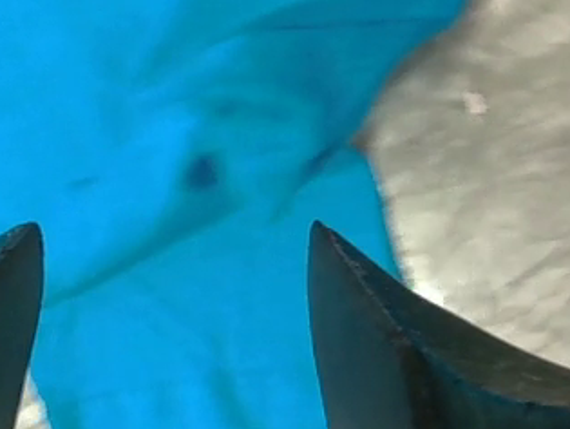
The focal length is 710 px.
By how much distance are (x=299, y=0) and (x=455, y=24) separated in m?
0.05

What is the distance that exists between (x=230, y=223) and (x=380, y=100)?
72mm

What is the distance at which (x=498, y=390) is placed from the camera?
6.9cm

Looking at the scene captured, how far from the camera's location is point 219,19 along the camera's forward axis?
0.25 metres

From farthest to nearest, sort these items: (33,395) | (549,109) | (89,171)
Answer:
(33,395)
(89,171)
(549,109)

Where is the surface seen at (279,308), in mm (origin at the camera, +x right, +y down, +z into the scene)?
(-3, 34, 269)

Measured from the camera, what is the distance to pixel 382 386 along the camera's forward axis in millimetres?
92

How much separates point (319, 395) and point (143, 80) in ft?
0.44

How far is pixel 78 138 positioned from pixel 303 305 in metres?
0.11

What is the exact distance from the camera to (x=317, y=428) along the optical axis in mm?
275

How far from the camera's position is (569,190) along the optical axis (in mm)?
228

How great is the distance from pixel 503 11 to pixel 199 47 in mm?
103

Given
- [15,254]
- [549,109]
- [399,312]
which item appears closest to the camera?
[399,312]

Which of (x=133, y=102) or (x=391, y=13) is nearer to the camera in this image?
(x=391, y=13)

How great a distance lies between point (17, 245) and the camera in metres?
0.13

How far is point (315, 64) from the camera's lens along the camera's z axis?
0.24m

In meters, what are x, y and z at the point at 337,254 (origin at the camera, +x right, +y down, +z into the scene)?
(0.009, 0.007, 0.129)

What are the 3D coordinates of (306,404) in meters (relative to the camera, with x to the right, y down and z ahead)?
(0.007, 0.070, 0.274)

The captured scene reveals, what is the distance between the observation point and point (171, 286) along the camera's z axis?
28.4 centimetres

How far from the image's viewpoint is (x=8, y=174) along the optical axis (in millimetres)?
302

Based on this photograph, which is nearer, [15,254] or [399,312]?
[399,312]

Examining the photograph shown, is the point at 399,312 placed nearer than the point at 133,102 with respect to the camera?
Yes

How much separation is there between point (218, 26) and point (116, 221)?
0.08m
